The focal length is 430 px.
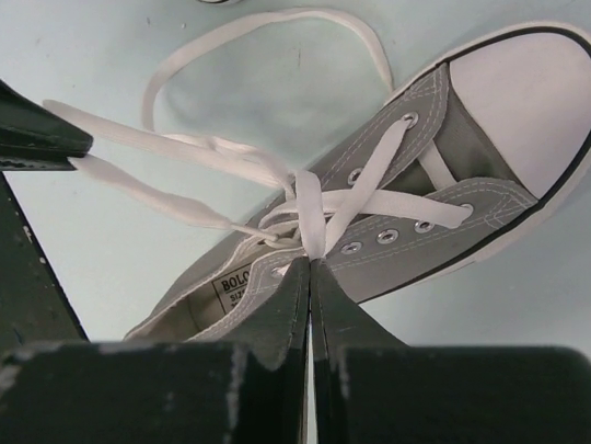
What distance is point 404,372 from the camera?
3.3cm

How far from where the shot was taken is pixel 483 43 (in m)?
0.180

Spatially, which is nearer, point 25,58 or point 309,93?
point 309,93

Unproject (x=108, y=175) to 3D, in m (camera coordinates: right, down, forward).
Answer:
(-0.068, -0.017, 0.159)

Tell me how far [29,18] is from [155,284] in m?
0.230

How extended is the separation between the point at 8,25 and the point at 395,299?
36.2 cm

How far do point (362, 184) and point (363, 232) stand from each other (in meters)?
0.023

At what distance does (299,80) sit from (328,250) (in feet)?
0.401

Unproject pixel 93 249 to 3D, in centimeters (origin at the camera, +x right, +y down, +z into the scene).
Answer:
(-15.1, 2.0, 32.7)

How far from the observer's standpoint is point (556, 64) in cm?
16.4

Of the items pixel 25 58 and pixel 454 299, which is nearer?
pixel 454 299

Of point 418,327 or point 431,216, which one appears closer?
point 431,216

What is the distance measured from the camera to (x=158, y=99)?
0.954 ft

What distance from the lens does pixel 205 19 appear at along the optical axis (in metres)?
0.273

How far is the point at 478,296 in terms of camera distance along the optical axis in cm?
22.1

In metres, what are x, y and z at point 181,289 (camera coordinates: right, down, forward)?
(-0.060, 0.035, 0.227)

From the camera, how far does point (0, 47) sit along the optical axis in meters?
0.349

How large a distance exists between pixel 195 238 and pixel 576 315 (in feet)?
0.734

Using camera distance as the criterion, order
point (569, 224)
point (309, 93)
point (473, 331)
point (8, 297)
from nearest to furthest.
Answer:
point (569, 224)
point (473, 331)
point (309, 93)
point (8, 297)

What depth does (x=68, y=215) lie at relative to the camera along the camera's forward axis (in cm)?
33.4

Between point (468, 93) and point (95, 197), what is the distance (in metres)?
0.266

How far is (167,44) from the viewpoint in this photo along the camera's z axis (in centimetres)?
28.5

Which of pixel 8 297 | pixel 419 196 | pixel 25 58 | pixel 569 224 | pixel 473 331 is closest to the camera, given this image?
pixel 419 196
